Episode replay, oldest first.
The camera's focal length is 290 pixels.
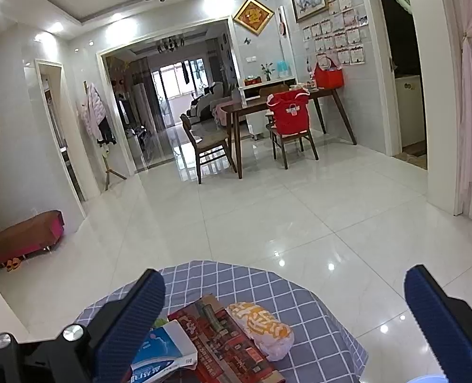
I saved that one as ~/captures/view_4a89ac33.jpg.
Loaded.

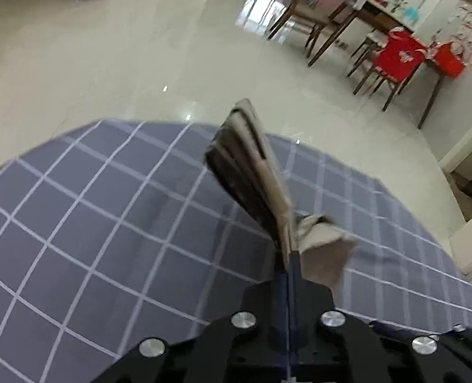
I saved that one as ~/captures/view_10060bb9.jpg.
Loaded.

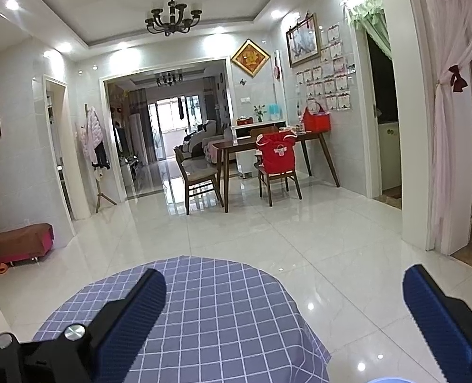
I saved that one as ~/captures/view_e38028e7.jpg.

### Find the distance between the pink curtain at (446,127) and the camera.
Roughly 4.3 ft

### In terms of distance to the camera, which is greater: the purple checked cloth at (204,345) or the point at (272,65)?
The point at (272,65)

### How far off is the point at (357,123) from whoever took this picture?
Roughly 9.1 ft

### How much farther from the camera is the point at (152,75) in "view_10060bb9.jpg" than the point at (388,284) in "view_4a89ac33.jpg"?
1.0 ft

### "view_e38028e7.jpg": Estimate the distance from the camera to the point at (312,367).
Roughly 1.3 ft

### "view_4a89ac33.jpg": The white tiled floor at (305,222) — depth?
Roughly 6.5 ft

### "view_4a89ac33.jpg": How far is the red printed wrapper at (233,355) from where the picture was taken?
Roughly 1.1 ft

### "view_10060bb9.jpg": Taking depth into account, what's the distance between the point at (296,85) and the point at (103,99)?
Roughly 4.7 ft

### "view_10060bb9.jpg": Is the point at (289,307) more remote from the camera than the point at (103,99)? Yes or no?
No

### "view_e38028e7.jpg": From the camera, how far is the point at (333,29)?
Roughly 9.1 ft

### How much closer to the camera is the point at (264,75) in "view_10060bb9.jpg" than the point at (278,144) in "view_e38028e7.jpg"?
3.3 ft

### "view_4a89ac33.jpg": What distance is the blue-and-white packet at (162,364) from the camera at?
Roughly 1.1 ft

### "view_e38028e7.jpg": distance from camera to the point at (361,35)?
Roughly 7.9 ft

